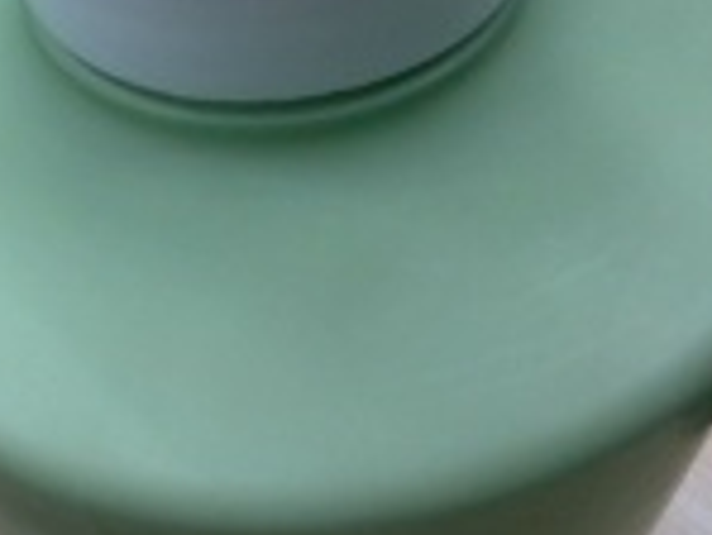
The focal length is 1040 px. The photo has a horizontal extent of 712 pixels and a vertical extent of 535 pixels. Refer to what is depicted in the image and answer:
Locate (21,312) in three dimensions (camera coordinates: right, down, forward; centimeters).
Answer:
(-2.0, 0.3, 6.0)

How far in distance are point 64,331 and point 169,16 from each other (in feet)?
0.06

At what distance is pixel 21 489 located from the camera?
60 millimetres

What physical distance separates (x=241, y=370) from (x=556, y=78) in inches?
1.10

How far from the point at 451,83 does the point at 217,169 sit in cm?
1.6

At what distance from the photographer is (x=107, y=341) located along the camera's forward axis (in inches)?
2.33

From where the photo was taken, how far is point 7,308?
0.198ft

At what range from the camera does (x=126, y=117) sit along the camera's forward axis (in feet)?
0.21

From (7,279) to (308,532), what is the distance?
0.02m

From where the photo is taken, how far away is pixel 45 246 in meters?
0.06

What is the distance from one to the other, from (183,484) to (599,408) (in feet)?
0.07

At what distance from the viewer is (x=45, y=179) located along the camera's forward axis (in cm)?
6.4

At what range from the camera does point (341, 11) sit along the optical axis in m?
0.06

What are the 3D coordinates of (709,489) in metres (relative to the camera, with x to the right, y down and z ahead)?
(0.077, 0.049, 0.254)

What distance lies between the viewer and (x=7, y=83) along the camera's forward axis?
6.7cm

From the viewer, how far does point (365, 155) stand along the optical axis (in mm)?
64

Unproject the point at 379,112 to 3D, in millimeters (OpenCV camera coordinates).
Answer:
(1, -10, 66)
